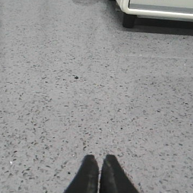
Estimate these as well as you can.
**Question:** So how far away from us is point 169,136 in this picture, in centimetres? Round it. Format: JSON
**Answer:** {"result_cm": 21}

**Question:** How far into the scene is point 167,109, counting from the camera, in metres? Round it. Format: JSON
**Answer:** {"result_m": 0.24}

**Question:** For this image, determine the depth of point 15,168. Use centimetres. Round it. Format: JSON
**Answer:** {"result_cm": 17}

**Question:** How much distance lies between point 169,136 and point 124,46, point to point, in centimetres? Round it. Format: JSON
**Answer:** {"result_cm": 16}

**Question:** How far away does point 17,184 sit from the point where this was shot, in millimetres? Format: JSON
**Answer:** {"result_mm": 160}

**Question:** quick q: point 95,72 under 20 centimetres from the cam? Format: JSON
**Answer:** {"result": false}

